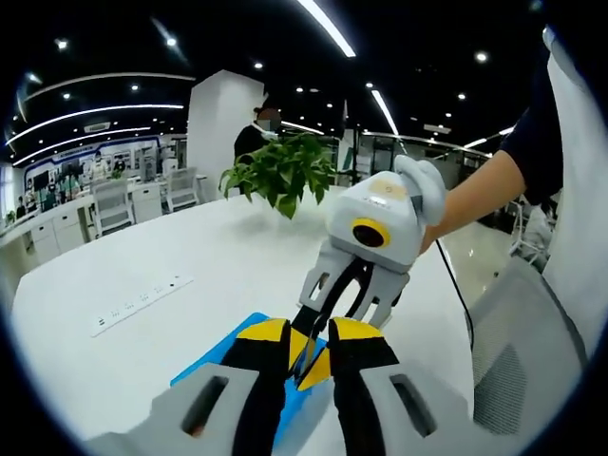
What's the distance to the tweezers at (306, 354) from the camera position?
0.13 metres, roughly.
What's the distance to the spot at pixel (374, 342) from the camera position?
0.08 metres, roughly.
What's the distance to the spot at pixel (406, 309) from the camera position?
0.34 metres, roughly.
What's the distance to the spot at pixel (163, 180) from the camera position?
2.29 metres, roughly.
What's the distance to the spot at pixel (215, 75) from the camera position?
2.36 metres, roughly.
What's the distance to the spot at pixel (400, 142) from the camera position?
5.01 metres, roughly.
